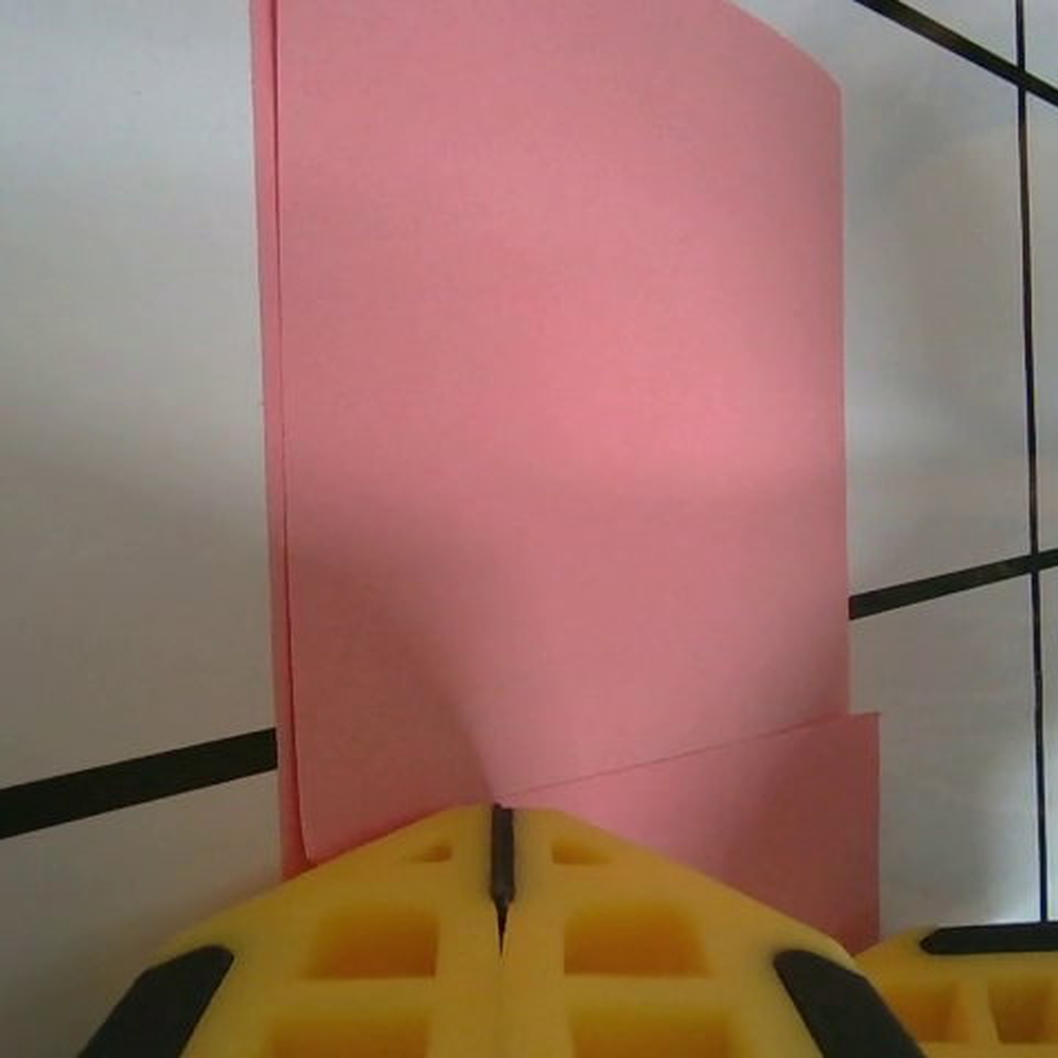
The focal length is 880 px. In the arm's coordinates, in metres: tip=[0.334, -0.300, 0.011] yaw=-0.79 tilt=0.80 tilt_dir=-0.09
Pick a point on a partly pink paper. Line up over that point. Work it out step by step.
Partly pink paper: pixel (560, 214)
Where the gripper would land: (483, 843)
Error right in the picture: about 0.010 m
Error up in the picture: about 0.071 m
Picture right, in the arm's axes = (cos(yaw), sin(yaw)) = (cos(-0.79), sin(-0.79)) = (0.704, -0.710)
Picture up, in the arm's axes = (-sin(yaw), cos(yaw)) = (0.710, 0.704)
Move = error right * picture right + error up * picture up = 0.010 * (0.704, -0.710) + 0.071 * (0.710, 0.704) = (0.057, 0.043) m
Goal = tip + move = (0.334, -0.300) + (0.057, 0.043) = (0.391, -0.257) m
Length of the move = sqrt(0.057^2 + 0.043^2) = 0.071 m
Lined up before moving (within 0.02 m)? 0.071 >= 0.02, so no
